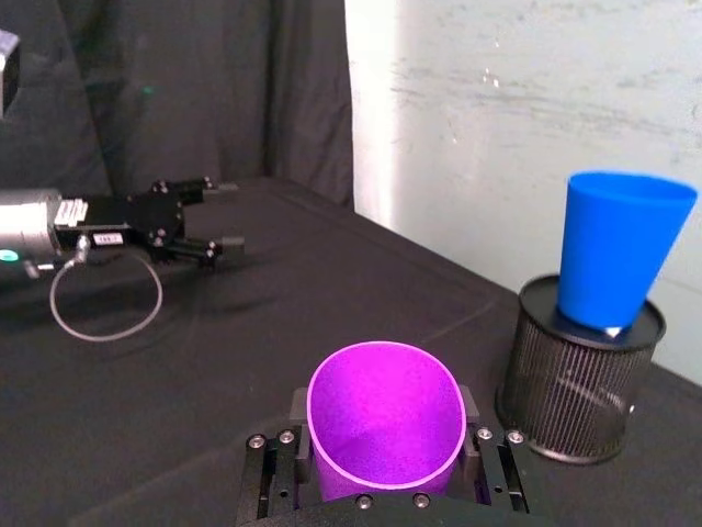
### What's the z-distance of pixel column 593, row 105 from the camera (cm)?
61.3 centimeters

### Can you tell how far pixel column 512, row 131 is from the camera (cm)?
74.0 centimeters

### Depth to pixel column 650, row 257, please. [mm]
227 millimeters

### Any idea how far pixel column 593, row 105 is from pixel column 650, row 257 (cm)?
48.5 centimeters

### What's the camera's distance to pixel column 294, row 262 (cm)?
54.8 centimeters

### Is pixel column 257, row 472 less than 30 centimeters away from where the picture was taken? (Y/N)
Y

